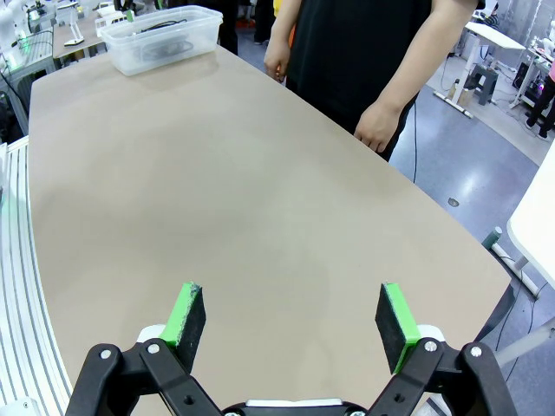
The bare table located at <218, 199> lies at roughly 45.9 cm from the camera.
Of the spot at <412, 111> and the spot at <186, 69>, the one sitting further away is the spot at <412, 111>.
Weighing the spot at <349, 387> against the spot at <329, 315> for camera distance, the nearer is the spot at <349, 387>.
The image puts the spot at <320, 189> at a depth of 49.1 cm.
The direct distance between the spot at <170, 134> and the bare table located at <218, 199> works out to 19.7 cm.
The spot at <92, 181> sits 46.3 cm from the camera.
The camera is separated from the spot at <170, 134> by 55.4 cm.
